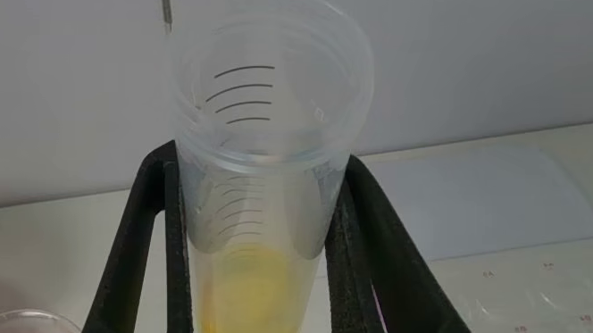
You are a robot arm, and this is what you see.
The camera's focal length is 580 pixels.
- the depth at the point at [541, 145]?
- 0.536 m
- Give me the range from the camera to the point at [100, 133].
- 0.430 m
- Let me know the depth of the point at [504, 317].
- 0.414 m
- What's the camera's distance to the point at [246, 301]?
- 0.123 m
